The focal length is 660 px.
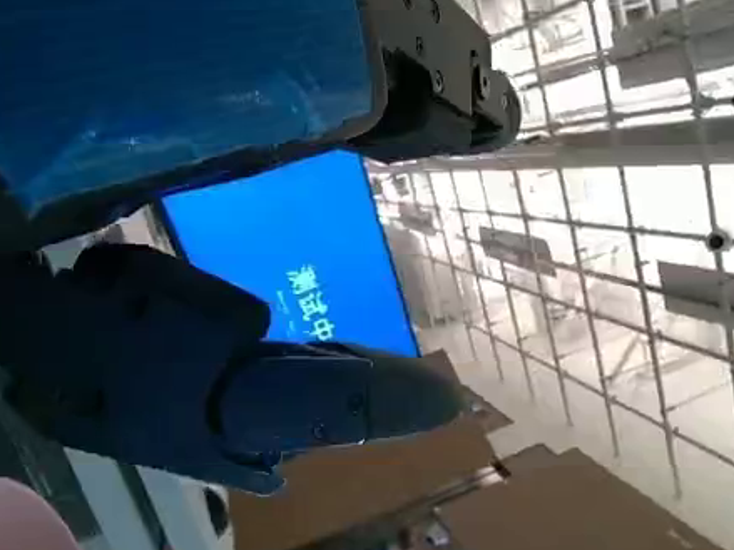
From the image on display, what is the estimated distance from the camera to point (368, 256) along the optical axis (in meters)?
1.190

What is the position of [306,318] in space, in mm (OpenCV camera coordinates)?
(-107, 78, 1174)

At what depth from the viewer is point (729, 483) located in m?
3.556

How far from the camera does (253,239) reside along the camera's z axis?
1123 millimetres

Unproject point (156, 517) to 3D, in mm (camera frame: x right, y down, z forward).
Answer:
(-341, 392, 1049)

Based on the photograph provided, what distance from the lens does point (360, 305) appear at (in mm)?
1200

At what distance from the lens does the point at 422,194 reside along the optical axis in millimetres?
6195

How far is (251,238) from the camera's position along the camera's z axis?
112.3 cm

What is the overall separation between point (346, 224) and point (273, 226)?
0.130 metres

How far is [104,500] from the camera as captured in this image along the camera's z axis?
980 millimetres

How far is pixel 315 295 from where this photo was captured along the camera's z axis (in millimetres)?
1171

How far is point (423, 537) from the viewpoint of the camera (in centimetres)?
364.4

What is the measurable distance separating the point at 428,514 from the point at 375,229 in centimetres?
288.2

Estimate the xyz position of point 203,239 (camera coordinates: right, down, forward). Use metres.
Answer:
(-0.270, -0.057, 1.098)
